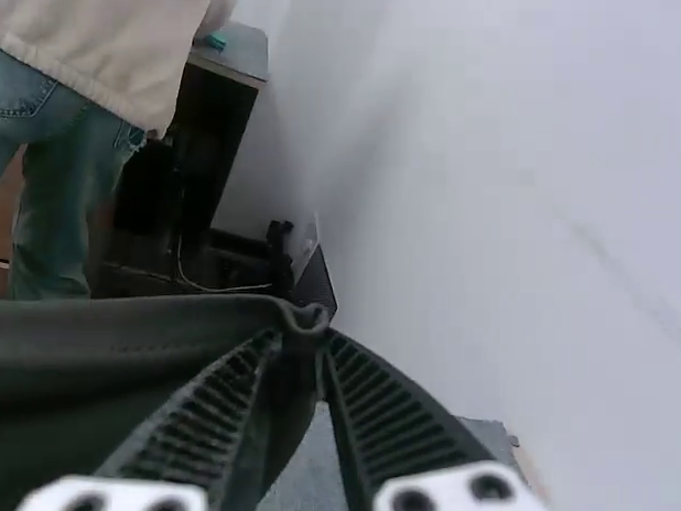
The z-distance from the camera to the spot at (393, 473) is 8.3 cm.
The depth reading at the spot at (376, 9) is 92.8 cm.
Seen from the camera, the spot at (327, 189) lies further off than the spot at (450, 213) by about 36.3 cm.
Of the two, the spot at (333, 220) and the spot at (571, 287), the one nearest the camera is the spot at (571, 287).
